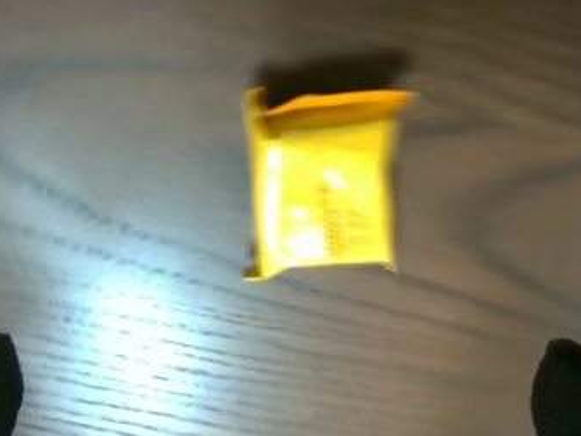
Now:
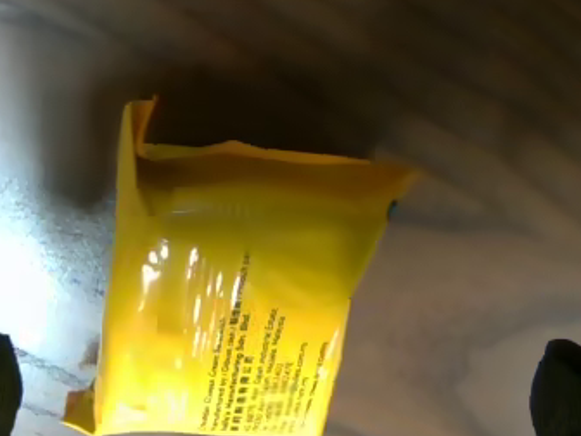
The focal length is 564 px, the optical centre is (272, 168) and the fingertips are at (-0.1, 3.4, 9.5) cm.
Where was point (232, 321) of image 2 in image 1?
[322, 190]
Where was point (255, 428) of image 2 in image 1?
[349, 253]
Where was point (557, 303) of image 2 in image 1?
[535, 168]
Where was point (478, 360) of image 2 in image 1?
[491, 216]
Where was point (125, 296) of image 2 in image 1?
[264, 188]
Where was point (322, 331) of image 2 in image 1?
[371, 189]
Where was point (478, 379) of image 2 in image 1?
[495, 230]
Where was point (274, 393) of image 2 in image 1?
[354, 230]
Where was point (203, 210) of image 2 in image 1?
[295, 135]
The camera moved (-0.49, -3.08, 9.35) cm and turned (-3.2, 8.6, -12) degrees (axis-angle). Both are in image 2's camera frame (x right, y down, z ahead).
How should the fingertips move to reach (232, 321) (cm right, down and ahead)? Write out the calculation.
Match in image 1: (322, 190)
Lens distortion: small
With the camera's turn undone = (322, 190) rotated by (3.2, -8.6, 12) degrees = (235, 160)
Shift in y = 160 - 321 = -161 px
Pixels from centre = 160 - 168 = -8 px
Depth = (focal length * move down - pixels from centre * move ahead) / shift = (564 * (-3.08) - (-8) * 9.35) / (-161) = (-1737.12 - (-74.8)) / (-161) = -1662.32 / (-161) = 10.3 cm
Right of the camera = (x - centre x) * depth / focal length = (232 - 272) * 10.3 / 564 = -0.7 cm
Down from the camera = (y - centre y) * depth / focal length = (321 - 168) * 10.3 / 564 = 2.8 cm
Offset = (right, down, depth) - fingertips = (-0.7, 2.8, 10.3) - (-0.1, 3.4, 9.5) = (-0.6, -0.6, 0.8) cm
Between the fingers? maybe
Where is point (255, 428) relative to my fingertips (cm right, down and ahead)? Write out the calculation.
Match in image 1: (349, 253)
Lens distortion: small
With the camera's turn undone = (349, 253) rotated by (3.2, -8.6, 12) degrees = (248, 226)
Shift in y = 226 - 428 = -202 px
Pixels from centre = 226 - 168 = 58 px
Depth = (focal length * move down - pixels from centre * move ahead) / shift = (564 * (-3.08) - 58 * 9.35) / (-202) = (-1737.12 - 542.3) / (-202) = -2279.42 / (-202) = 11.3 cm
Right of the camera = (x - centre x) * depth / focal length = (255 - 272) * 11.3 / 564 = -0.3 cm
Down from the camera = (y - centre y) * depth / focal length = (428 - 168) * 11.3 / 564 = 5.2 cm
Offset = (right, down, depth) - fingertips = (-0.3, 5.2, 11.3) - (-0.1, 3.4, 9.5) = (-0.2, 1.8, 1.8) cm
Between the fingers? no
